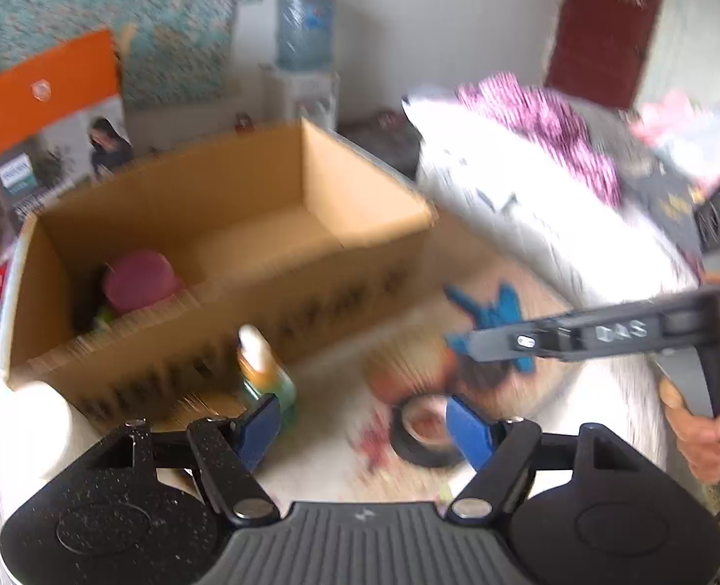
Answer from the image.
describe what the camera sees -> A black gripper with blue pads faces a cluttered table with an open box, a small bottle, a dark tape roll and a blue object, while a hand holds another gray and black device at the right and a water cooler stands in the background.
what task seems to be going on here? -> Probably putting small tabletop items into a box
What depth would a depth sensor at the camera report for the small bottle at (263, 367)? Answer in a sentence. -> The small bottle at (263, 367) appears at a camera distance of 19.9cm.
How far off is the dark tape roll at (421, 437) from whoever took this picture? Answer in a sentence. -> Judging by eye, the dark tape roll at (421, 437) is 24.6cm from the camera.
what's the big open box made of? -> It looks like brown corrugated cardboard.
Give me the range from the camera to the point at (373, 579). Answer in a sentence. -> Seen from the camera, the point at (373, 579) lies at a depth of 4.1cm.
